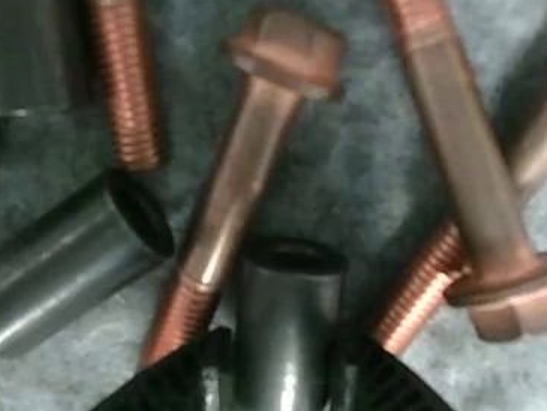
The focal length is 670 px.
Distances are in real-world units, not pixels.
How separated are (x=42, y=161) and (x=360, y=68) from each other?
57 mm

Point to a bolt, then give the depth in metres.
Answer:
[245,167], 0.108 metres

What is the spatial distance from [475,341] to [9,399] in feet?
0.292

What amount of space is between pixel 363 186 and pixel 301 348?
30 mm

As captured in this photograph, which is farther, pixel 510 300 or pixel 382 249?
pixel 382 249

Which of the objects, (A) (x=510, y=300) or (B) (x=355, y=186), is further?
(B) (x=355, y=186)

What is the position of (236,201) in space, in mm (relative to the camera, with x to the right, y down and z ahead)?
(-6, -1, 110)

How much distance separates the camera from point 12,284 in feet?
0.361

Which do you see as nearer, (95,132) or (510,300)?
(510,300)

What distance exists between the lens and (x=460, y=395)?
0.412 feet

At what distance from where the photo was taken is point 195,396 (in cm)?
10.6

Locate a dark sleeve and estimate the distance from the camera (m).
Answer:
[288, 302], 0.105 m

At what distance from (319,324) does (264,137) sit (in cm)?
3.1

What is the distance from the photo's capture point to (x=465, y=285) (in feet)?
0.341

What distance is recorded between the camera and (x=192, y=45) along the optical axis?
0.112 metres

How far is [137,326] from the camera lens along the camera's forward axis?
0.125 metres

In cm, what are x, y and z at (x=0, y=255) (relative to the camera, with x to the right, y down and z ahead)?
(-4.5, 0.8, 11.2)

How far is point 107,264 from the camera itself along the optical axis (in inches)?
4.28

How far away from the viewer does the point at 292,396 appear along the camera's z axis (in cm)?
11.0
